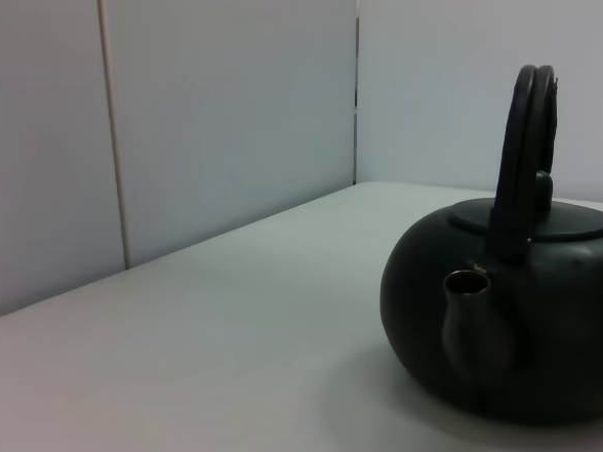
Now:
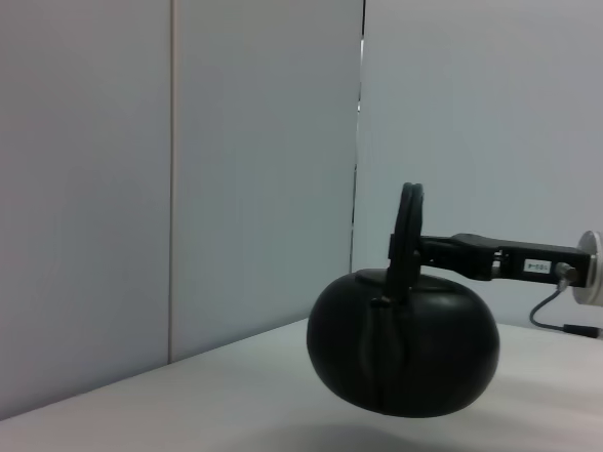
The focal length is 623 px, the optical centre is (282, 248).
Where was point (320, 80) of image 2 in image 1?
out of view
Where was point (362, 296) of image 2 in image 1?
moved
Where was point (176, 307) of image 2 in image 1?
[130, 199]
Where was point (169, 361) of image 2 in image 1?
[127, 265]
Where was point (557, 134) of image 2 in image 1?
out of view
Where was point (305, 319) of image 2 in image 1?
[302, 206]
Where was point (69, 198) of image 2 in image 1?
out of view
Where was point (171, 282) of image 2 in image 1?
[119, 165]
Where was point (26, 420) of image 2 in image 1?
out of view
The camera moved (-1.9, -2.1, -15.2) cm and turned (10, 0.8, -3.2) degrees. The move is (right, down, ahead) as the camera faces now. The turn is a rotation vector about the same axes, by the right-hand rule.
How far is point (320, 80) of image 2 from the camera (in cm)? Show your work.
Same point in image 1: out of view, so can't triangulate
Estimated depth: about 84.2 cm
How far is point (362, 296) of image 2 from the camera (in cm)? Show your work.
Same point in image 1: it moved, so can't triangulate
Estimated depth: about 39.9 cm
